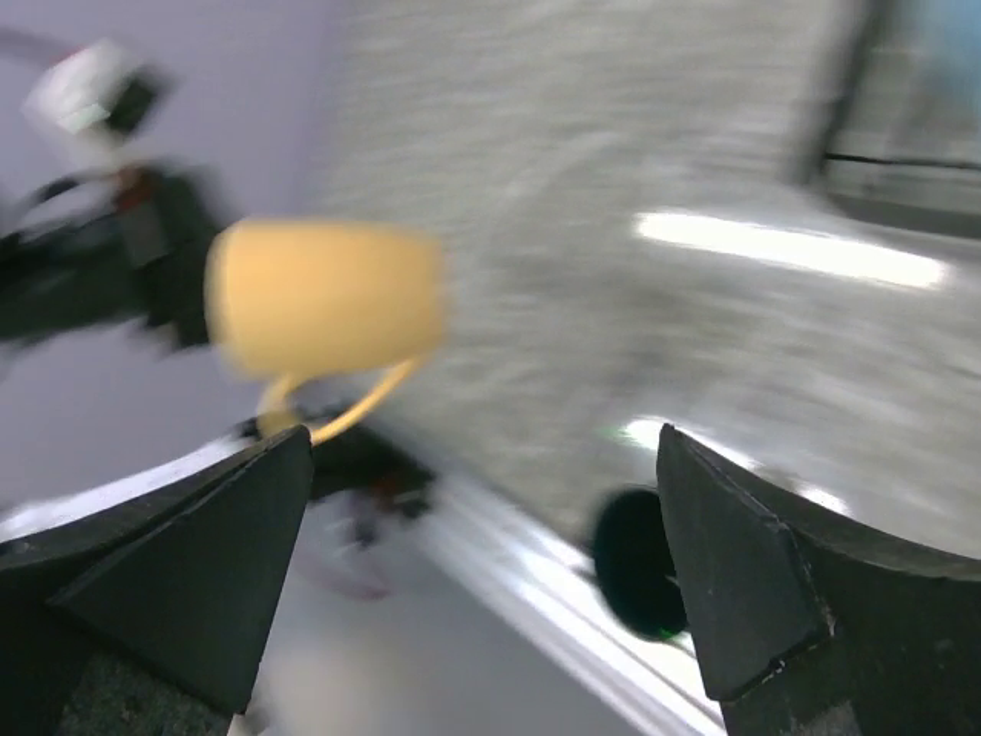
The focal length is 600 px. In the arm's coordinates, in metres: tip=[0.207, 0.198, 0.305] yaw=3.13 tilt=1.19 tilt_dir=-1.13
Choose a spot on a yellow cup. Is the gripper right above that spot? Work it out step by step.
Yellow cup: at (324, 299)
Where the gripper would land: (871, 435)
Error right in the picture ≈ -0.132 m
Error up in the picture ≈ 0.059 m
Picture right, in the arm's axes = (cos(yaw), sin(yaw)) = (cos(3.13), sin(3.13)) = (-1.000, 0.012)
Picture up, in the arm's axes = (-sin(yaw), cos(yaw)) = (-0.012, -1.000)
Move = error right × picture right + error up × picture up = -0.132 × (-1.000, 0.012) + 0.059 × (-0.012, -1.000) = (0.131, -0.061) m
New position = tip + move = (0.207, 0.198) + (0.131, -0.061) = (0.338, 0.137) m
Length of the move = √(0.131² + (-0.061)²) = 0.145 m
Lined up (within 0.02 m)? 0.145 ≥ 0.02, so no
